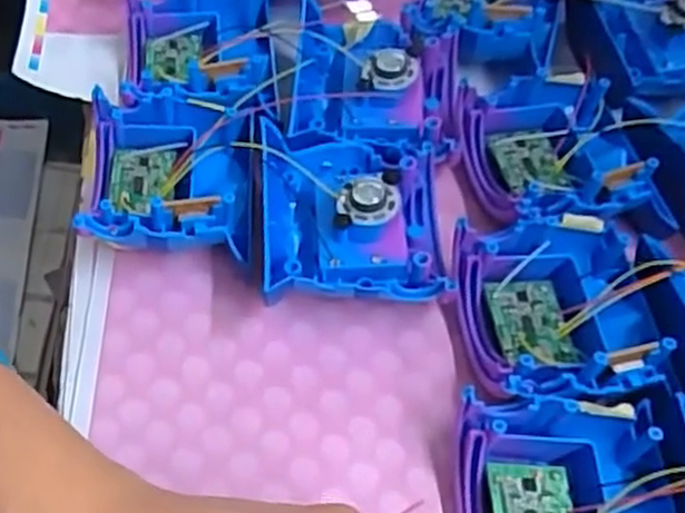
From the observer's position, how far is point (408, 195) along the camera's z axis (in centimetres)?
40.5

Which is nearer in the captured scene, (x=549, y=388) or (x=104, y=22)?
(x=549, y=388)

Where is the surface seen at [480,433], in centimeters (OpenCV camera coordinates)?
(5.0, 6.8, 33.4)

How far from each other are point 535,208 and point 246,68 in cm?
14.5

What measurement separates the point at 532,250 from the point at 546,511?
0.369ft

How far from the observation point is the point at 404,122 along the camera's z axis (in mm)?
418

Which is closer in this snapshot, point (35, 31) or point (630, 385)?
point (630, 385)

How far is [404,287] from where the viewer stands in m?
0.365

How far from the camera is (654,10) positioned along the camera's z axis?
0.477 meters

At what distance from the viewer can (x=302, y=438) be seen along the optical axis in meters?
0.345

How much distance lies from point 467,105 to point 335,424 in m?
0.176

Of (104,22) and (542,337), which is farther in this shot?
(104,22)

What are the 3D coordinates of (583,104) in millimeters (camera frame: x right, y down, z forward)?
(114, -74, 449)

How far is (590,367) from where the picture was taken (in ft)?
1.144

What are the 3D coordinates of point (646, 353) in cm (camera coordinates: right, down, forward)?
(11.4, 3.8, 35.3)

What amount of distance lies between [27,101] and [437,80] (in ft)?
2.927

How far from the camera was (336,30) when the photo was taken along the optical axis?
1.435 feet

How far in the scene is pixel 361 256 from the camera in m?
0.371

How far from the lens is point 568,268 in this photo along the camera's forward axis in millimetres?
390

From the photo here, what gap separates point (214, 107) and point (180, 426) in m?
0.152

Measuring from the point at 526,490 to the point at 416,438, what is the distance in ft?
0.154
